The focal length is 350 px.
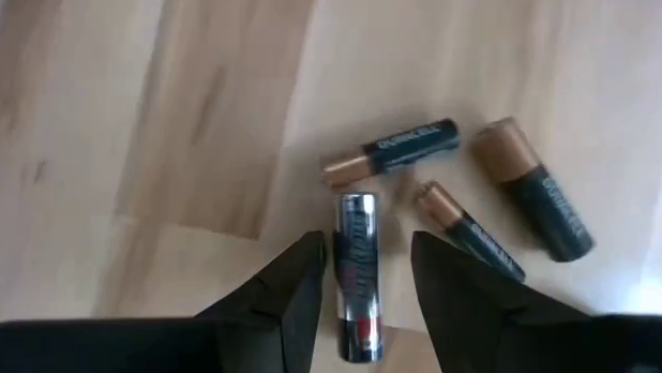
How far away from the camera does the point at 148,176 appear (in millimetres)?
109

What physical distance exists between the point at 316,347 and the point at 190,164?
0.233ft

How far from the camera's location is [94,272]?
0.11m

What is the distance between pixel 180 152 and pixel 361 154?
0.186 ft

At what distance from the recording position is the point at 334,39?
4.47 inches

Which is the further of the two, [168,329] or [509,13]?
[509,13]

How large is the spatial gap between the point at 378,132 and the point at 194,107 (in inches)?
2.33

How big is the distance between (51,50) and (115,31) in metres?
0.02

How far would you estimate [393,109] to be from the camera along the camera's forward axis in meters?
0.12

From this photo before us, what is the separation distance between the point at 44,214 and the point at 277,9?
9.6 centimetres

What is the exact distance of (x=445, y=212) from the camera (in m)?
0.11

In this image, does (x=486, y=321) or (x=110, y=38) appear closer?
(x=486, y=321)

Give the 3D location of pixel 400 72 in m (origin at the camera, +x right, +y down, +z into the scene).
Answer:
(0.023, -0.038, 0.115)

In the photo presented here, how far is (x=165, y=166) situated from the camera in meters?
0.11

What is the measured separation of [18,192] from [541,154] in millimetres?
168

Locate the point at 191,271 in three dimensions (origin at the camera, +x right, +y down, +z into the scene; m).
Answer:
(-0.044, 0.027, 0.110)

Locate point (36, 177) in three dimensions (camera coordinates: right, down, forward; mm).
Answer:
(-89, -3, 106)

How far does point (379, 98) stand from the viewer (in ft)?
0.38

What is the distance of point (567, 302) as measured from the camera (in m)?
0.12

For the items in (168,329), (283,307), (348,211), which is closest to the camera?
(168,329)

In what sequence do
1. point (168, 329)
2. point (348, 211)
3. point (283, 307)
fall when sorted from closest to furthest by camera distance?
1. point (168, 329)
2. point (283, 307)
3. point (348, 211)

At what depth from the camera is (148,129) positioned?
109mm
